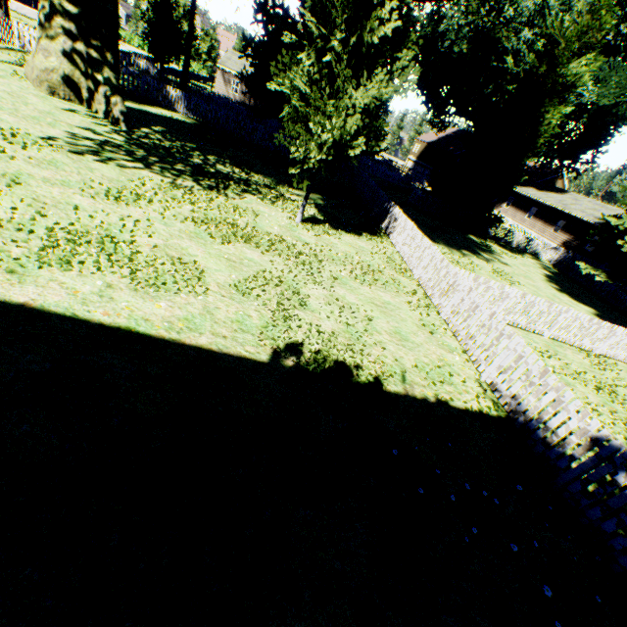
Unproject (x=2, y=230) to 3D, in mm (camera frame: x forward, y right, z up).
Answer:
(5457, -5414, 1441)

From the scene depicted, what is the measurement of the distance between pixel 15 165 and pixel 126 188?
7.47 feet

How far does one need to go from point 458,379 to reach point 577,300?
18.4 m

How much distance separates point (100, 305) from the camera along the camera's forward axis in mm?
4906

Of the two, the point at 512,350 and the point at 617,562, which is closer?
the point at 617,562

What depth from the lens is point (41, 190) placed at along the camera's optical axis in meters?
6.97

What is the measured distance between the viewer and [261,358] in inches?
207

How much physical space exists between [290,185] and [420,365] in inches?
539

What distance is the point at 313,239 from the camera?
10.9 metres

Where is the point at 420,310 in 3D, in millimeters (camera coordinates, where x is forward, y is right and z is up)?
(9359, 3203, 102)

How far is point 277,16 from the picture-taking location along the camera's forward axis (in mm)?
20734

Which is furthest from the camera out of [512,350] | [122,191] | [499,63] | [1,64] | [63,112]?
[499,63]

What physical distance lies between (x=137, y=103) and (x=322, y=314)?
20.1m

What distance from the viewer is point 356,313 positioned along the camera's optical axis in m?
7.71

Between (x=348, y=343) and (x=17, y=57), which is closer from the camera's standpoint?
(x=348, y=343)

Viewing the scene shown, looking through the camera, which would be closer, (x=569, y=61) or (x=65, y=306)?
(x=65, y=306)

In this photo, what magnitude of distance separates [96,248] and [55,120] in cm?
890

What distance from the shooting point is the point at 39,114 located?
10.9m

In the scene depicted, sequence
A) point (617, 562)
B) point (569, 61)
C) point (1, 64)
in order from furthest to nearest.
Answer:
point (569, 61) → point (1, 64) → point (617, 562)

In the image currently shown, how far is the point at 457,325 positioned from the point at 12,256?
956 cm

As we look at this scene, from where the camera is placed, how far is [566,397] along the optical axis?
5504 mm

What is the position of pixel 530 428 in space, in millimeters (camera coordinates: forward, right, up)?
(5957, 4123, -2187)

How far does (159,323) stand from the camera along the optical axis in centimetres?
504
